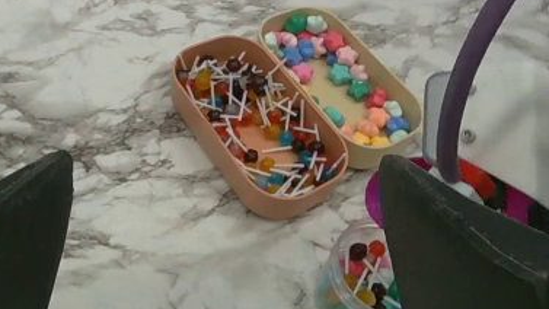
* **the tan tray located at (273,206) lateral side vs the fingertips:** right
* **the tan tray located at (273,206) along-axis offset from fingertips (centimeters):** 15.3
